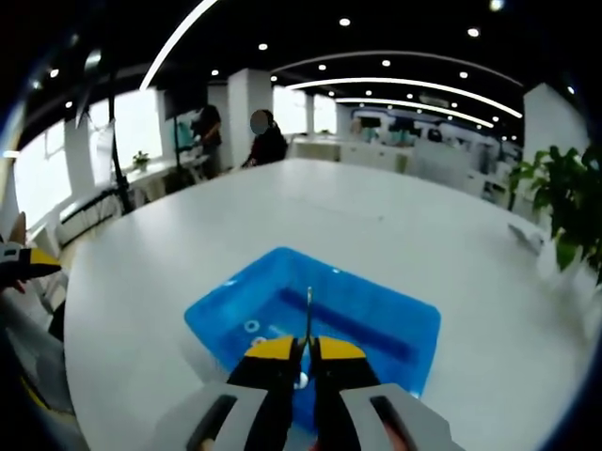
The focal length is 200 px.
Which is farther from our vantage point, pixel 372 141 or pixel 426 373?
pixel 372 141

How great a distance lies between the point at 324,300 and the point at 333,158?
3.36 metres

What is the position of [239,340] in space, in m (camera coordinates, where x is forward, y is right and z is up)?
(0.163, -0.060, -0.094)

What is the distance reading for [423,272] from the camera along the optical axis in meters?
0.24

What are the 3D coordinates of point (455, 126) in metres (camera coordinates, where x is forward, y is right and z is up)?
(3.073, 3.551, 2.659)

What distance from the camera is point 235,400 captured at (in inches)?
1.76

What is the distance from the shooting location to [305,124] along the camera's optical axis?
16.374 ft

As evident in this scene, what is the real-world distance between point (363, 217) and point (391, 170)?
7.095 ft

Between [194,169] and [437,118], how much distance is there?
507.9 cm

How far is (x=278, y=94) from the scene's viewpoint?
3989 mm

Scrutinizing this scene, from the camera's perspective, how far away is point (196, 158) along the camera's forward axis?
1839 millimetres

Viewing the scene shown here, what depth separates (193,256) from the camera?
28.3 cm

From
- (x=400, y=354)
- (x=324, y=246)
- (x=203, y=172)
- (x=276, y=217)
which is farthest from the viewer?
(x=203, y=172)

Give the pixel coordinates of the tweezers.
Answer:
(309, 303)

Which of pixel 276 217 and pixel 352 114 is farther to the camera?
pixel 352 114

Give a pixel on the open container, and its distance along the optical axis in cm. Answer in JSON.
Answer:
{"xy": [377, 328], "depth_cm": 16.2}

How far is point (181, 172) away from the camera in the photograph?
60.33 inches

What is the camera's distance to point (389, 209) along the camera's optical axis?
43.3 centimetres

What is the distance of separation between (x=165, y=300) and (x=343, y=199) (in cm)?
43.1
